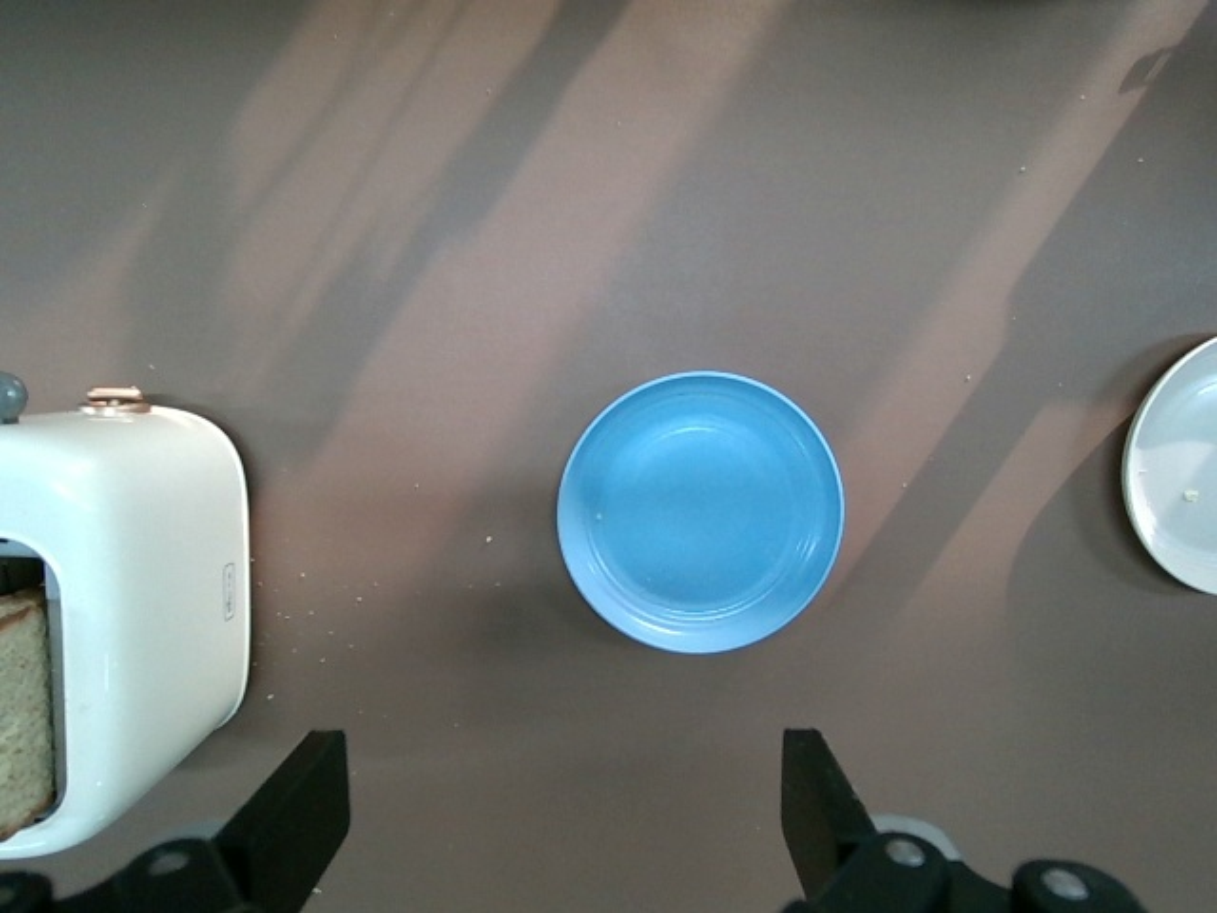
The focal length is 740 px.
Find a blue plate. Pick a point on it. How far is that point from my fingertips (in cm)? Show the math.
Where the fingertips would meet: pixel (568, 743), depth: about 16.4 cm
Blue plate: pixel (698, 495), depth: about 52.8 cm
Forward = object depth - fingertip depth = 52.8 - 16.4 = 36.4 cm
Right of the fingertips: about 7.1 cm
Down from the fingertips: about -4.0 cm
Straight-line distance = sqrt(forward^2 + right^2 + down^2) = sqrt(36.4^2 + 7.1^2 + (-4.0)^2) = 37.3 cm
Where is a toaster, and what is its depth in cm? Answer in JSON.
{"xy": [124, 503], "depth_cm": 37.4}
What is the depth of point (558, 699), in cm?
54.8
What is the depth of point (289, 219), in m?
0.494
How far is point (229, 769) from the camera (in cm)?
54.3
